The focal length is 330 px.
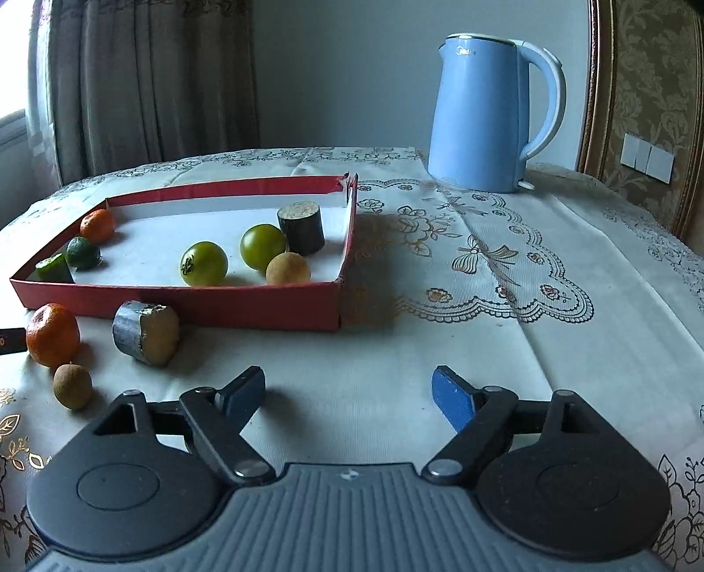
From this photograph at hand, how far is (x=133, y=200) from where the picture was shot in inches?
12.86

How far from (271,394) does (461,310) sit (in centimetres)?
13.1

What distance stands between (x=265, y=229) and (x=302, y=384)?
0.397ft

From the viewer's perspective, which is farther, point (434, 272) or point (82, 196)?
point (82, 196)

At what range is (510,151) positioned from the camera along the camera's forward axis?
385 mm

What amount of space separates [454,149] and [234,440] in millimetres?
453

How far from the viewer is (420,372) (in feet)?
0.553

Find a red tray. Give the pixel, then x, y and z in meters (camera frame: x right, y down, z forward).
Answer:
(185, 303), at (-0.095, 0.005, 0.174)

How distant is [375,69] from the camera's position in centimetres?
95.1

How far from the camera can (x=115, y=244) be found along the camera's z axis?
0.933ft

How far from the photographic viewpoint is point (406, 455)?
0.426ft

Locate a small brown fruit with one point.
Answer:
(72,386)

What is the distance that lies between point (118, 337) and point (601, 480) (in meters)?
0.210

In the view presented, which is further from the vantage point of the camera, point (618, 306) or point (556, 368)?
point (618, 306)

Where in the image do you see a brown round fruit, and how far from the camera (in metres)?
(289,269), 0.204 metres

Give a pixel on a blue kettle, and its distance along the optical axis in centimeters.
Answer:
[488,113], 36.4 centimeters

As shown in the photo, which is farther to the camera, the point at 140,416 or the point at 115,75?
the point at 115,75

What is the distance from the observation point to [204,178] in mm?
465

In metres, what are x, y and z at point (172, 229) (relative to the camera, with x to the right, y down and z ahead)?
(-0.186, -0.068, 0.306)

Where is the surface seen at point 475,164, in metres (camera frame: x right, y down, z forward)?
(0.172, -0.177, 0.406)

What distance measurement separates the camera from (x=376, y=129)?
1079 mm
